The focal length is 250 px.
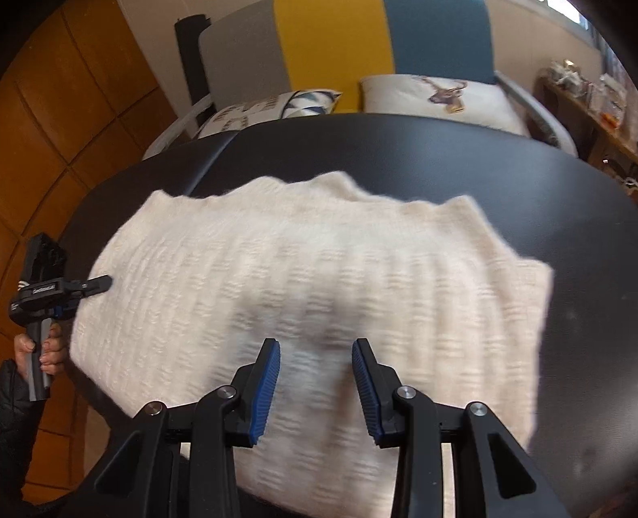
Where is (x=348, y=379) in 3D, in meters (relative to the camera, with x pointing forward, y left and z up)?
(0.112, -0.015, -0.060)

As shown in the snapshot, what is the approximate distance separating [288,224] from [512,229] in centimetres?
21.5

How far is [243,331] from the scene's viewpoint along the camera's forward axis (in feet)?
0.456

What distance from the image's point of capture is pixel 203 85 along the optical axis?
2.758ft

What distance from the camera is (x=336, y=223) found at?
190 millimetres

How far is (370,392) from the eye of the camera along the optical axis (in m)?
0.074

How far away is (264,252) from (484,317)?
0.149 metres

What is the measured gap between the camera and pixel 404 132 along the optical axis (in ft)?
0.994

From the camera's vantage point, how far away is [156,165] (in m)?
0.459

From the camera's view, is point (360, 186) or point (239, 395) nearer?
point (239, 395)

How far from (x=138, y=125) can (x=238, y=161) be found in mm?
1159

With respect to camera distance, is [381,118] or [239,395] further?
[381,118]

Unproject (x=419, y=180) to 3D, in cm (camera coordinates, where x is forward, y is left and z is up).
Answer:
(24.2, -10.8, 8.6)

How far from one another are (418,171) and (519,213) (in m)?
0.124

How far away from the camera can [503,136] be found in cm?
27.2

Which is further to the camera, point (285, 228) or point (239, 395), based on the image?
point (285, 228)

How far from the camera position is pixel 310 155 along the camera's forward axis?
30.9 cm

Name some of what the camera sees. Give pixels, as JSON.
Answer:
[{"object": "black leather-look table", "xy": [583, 238]}, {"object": "cream knitted sweater", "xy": [312, 258]}, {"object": "cluttered wooden shelf", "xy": [583, 101]}]
